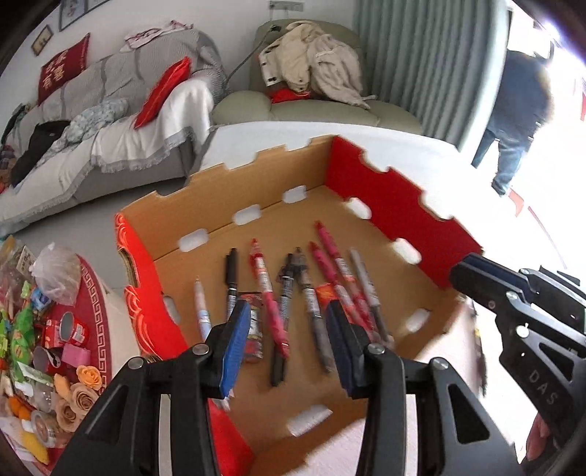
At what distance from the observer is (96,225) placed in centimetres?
94.5

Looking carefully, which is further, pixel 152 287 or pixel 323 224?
pixel 323 224

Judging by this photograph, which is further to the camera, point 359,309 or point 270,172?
point 270,172

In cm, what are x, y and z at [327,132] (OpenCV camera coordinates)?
(9.5, -27.4, 47.1)

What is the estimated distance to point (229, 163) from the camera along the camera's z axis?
0.37 metres

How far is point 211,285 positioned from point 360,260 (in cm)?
16.5

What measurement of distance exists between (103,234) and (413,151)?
139.3cm

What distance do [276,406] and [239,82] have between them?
161.0 cm

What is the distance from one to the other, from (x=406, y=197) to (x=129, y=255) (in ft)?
0.93

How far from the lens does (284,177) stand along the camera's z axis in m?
0.28

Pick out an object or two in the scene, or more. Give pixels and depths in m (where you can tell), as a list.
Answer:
- light blue pen [202,311]: 0.203 m
- person [520,110]
- low red table [92,315]
- pink pen [335,256]: 0.247 m

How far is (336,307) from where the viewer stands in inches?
4.20

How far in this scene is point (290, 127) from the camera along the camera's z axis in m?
0.48

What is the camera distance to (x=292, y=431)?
0.14 m

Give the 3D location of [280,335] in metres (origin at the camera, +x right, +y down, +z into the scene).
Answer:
(-0.006, 0.073, 0.182)

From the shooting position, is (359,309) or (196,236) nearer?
(359,309)

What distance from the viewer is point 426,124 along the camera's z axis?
81.5 cm

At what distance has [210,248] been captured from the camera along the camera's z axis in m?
0.26
